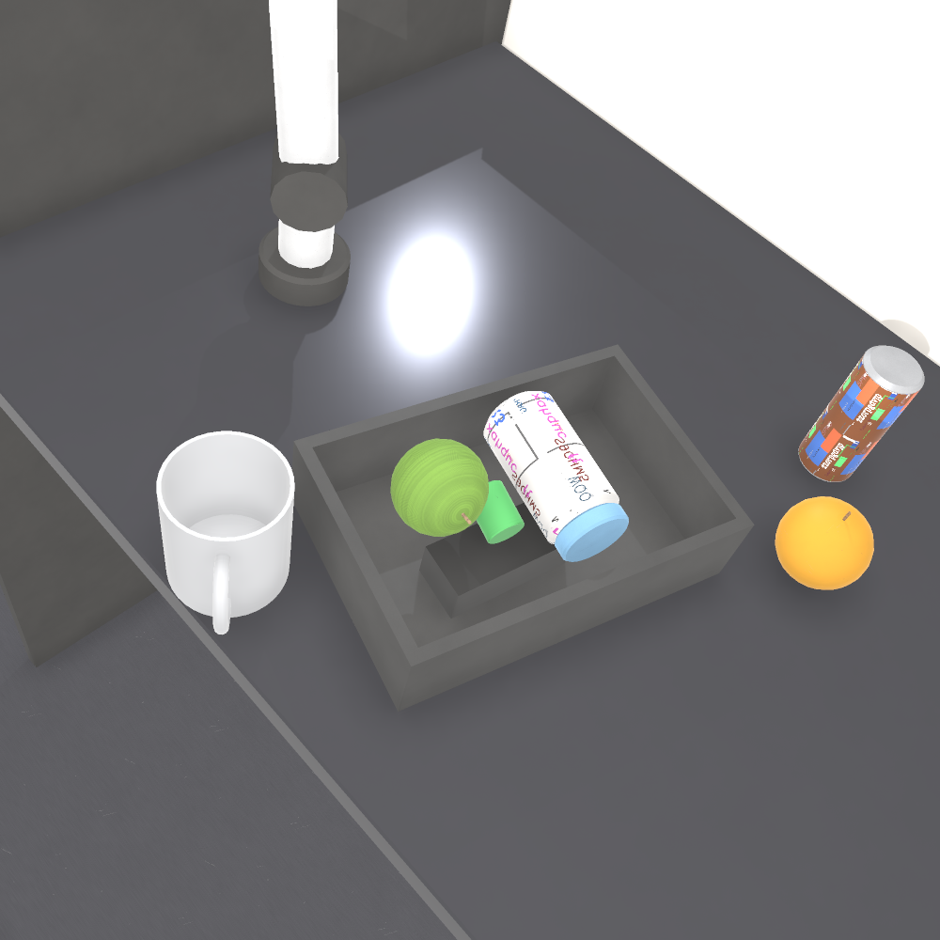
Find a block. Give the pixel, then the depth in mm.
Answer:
(486, 565), 774 mm

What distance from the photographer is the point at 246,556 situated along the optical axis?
27.22 inches

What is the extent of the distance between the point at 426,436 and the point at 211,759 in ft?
2.76

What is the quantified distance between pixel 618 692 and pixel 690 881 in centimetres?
14.1

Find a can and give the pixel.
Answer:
(861, 413)

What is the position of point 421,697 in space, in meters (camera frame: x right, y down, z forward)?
(-0.035, 0.163, 0.734)

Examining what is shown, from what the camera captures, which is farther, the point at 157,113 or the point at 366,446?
the point at 157,113

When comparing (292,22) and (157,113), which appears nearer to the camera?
(292,22)

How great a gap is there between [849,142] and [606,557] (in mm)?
519

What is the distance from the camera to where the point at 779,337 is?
1.04 m

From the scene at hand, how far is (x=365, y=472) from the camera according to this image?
2.725 feet

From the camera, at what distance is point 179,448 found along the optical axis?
706mm

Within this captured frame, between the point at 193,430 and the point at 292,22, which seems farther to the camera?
the point at 193,430

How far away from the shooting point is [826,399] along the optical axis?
1001 millimetres

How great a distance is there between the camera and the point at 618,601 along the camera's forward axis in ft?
2.56

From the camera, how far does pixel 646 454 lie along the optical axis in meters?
0.88

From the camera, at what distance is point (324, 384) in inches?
35.46

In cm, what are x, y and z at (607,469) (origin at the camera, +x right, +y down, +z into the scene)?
(12.1, 0.0, 89.6)

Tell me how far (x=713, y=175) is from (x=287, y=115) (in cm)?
55.7
